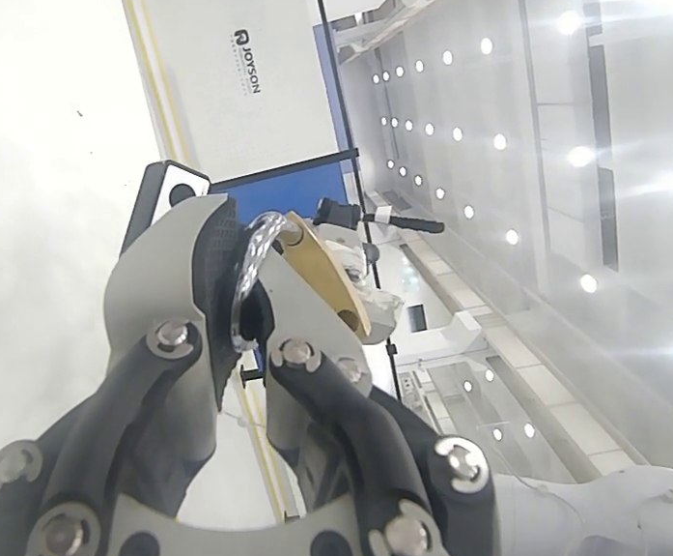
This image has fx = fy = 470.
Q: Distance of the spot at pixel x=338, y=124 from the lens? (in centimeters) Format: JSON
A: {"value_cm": 301}
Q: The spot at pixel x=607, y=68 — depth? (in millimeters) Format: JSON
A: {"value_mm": 4461}
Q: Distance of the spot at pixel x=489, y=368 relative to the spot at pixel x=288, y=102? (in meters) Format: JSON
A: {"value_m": 5.09}
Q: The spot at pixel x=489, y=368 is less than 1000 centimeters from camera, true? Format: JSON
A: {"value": true}
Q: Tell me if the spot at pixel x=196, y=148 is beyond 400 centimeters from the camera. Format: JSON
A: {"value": false}
